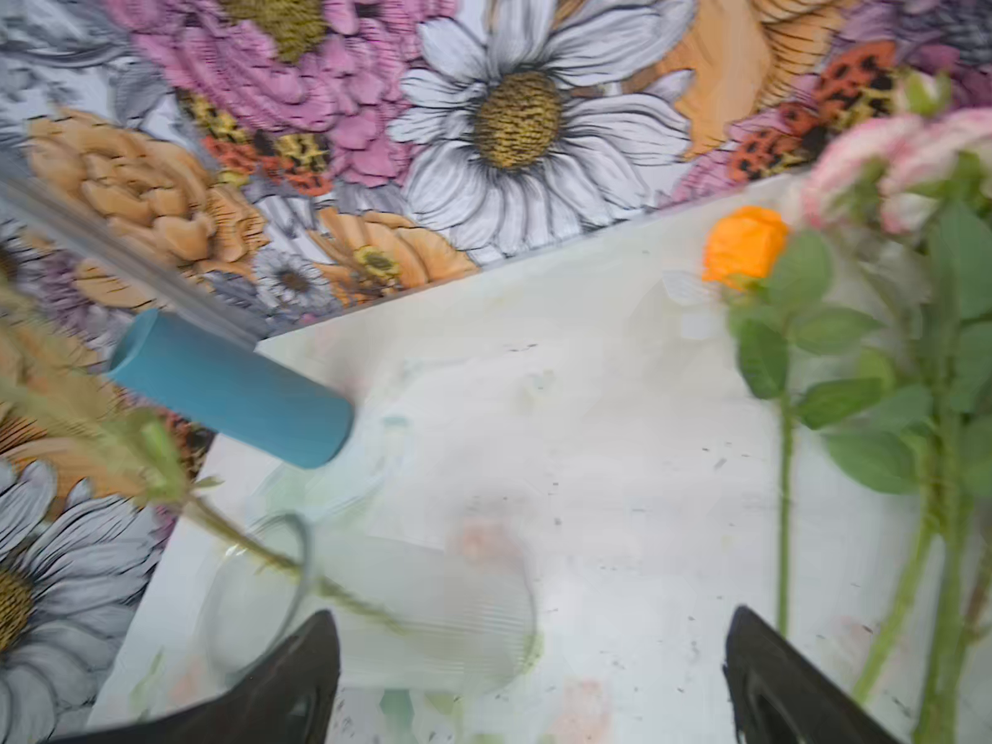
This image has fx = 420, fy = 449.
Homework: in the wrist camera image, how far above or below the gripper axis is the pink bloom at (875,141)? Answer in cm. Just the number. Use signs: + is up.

10.2

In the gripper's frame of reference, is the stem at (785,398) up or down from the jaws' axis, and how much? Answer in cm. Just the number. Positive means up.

-5.3

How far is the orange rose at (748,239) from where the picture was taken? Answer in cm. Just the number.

32.8

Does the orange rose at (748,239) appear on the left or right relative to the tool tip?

right

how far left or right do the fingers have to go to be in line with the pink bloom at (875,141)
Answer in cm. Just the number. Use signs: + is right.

23.2

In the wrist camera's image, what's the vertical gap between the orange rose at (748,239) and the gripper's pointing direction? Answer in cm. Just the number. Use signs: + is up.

4.0

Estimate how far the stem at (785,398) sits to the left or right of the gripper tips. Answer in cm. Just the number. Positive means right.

18.1

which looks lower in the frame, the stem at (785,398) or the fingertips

the fingertips

